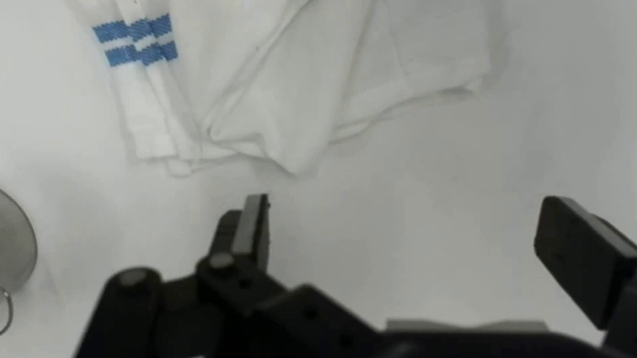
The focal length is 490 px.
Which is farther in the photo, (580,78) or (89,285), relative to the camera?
(89,285)

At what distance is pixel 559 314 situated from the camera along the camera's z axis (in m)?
0.317

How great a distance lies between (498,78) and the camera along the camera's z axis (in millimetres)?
272

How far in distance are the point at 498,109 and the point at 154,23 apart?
201mm

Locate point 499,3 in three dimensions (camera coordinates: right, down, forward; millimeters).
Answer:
(95, -93, 258)

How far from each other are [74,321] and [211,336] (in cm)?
29.4

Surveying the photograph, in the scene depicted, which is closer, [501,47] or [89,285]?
[501,47]

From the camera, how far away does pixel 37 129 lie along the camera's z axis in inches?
12.20

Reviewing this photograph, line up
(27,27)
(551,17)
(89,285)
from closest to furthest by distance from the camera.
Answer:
(551,17)
(27,27)
(89,285)

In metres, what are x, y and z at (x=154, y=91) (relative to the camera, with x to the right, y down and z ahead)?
(-0.099, -0.053, 0.294)

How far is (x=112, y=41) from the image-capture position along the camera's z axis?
28.0 centimetres

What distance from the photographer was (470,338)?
97 mm

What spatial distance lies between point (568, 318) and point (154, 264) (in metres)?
0.270

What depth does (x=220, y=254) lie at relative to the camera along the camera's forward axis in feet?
0.378

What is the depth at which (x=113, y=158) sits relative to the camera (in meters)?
0.311

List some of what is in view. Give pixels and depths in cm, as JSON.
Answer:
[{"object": "towel", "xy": [280, 40], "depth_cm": 27.7}]

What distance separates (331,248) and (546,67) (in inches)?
6.44

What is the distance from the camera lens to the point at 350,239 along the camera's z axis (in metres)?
0.314
